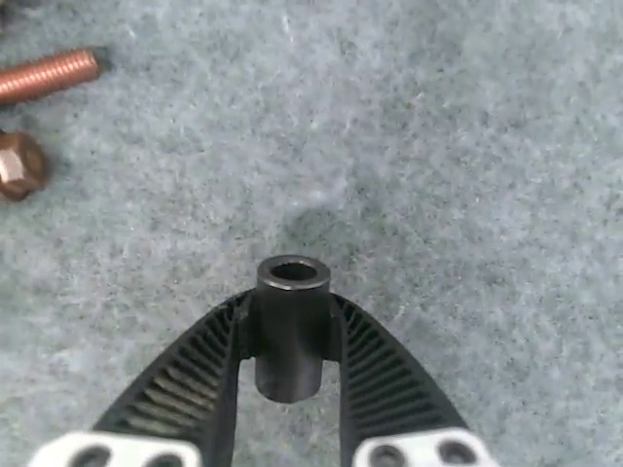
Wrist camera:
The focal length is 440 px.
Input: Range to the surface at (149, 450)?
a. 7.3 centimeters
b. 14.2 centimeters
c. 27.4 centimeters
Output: a
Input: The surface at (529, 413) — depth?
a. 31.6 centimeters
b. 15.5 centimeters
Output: b
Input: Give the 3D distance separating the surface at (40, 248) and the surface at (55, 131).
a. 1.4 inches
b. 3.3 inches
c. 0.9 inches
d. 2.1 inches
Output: a
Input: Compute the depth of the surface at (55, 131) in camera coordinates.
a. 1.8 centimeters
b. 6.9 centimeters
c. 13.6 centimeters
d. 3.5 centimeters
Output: c
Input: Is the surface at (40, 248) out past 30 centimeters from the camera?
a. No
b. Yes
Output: a
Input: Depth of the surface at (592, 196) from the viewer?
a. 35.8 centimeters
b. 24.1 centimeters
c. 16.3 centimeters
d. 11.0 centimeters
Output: c
